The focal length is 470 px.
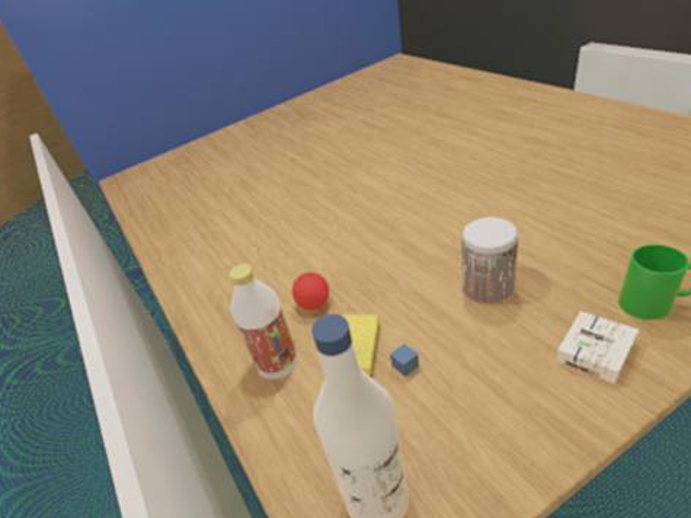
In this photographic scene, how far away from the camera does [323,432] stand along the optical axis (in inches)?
16.21

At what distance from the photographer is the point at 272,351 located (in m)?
0.674

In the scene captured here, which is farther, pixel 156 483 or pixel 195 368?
pixel 195 368

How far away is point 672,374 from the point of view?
0.618 meters

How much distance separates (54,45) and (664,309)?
1.482m

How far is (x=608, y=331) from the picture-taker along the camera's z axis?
65.6 centimetres

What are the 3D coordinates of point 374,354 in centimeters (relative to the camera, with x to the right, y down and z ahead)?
(4.3, 14.8, 71.2)

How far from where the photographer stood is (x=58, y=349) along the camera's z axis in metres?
1.951

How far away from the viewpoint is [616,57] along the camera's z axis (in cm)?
202.1

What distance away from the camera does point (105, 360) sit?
0.555m

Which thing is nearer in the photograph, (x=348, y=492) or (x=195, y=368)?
(x=348, y=492)

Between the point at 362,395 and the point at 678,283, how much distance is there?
0.505 m

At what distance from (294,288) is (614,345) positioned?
0.472 metres

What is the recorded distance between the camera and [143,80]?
1.391 metres

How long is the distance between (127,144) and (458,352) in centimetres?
123.0

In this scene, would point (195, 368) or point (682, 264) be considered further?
point (195, 368)

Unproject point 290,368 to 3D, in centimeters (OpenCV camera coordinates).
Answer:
(-8.7, 17.2, 71.3)
